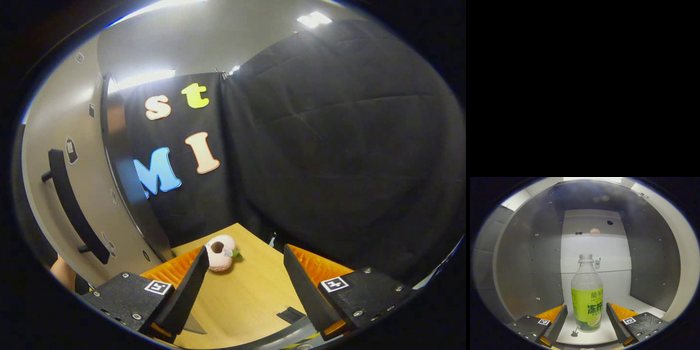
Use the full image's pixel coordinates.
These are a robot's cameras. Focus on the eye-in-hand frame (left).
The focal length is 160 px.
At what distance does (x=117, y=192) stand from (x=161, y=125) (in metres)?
0.75

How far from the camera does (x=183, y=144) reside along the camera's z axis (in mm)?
938

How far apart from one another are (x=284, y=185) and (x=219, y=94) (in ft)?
3.04

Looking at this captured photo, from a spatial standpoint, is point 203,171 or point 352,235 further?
point 203,171

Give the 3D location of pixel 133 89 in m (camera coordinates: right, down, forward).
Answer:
(-0.825, -0.792, 0.869)

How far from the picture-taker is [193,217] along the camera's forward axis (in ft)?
2.89

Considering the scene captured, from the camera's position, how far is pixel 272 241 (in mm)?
1059

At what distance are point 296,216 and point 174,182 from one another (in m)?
0.74

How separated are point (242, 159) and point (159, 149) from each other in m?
0.54

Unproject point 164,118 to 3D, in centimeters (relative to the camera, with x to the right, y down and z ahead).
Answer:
(-48.0, -43.6, 93.0)

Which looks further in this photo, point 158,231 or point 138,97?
point 138,97

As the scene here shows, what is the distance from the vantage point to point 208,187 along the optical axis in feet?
3.10

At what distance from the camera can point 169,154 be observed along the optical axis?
89.3 cm

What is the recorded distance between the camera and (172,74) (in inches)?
39.08

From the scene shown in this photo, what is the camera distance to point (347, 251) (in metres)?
0.55

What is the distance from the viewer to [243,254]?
596 mm

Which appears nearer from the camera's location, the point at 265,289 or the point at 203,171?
the point at 265,289

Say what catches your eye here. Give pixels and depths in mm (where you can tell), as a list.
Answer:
- small pink doughnut-shaped toy (219, 253): 522 mm
- wooden table (243, 296)
- cabinet door (64, 160)
